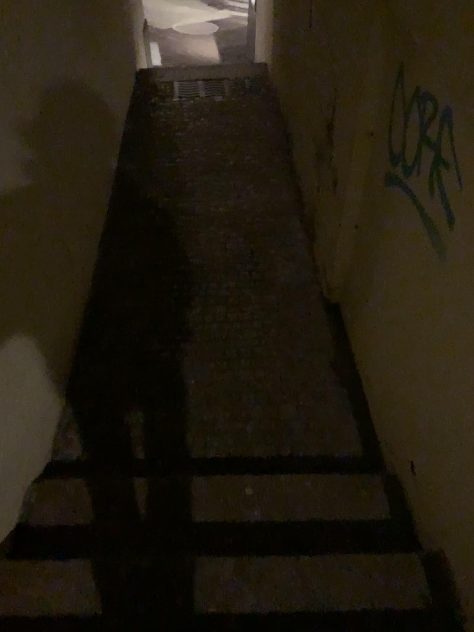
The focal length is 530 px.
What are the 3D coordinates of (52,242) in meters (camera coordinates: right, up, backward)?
(-0.81, 0.30, -2.31)

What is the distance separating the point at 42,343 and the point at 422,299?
4.79 feet

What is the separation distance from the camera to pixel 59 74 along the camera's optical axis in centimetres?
261

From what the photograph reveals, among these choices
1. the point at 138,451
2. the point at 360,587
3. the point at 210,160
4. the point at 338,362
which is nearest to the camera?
the point at 360,587

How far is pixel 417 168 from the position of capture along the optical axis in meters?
1.61

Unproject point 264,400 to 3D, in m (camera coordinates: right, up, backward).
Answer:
(0.13, -0.41, -2.38)

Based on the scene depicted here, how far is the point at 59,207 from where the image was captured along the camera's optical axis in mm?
2457

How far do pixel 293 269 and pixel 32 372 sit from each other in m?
1.60

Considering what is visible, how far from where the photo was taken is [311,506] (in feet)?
6.15

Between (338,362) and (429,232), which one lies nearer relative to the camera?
(429,232)

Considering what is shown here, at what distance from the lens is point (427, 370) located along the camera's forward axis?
1.63 meters

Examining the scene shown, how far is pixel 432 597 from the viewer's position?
151cm

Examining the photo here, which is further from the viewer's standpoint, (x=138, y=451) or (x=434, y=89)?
(x=138, y=451)

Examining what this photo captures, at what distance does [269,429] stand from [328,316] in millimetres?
769

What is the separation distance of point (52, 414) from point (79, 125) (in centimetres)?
163

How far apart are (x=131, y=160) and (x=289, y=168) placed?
120 cm

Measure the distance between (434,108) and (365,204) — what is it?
742 millimetres

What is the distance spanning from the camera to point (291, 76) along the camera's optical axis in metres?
3.75

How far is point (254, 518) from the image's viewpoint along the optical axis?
1.84 m

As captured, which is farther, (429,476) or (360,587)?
(429,476)

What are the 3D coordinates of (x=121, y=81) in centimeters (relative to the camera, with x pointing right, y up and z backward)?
(-96, 190, -439)

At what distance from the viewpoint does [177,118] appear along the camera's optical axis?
4543 mm

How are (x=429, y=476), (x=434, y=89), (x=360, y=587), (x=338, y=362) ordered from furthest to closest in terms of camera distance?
1. (x=338, y=362)
2. (x=429, y=476)
3. (x=360, y=587)
4. (x=434, y=89)
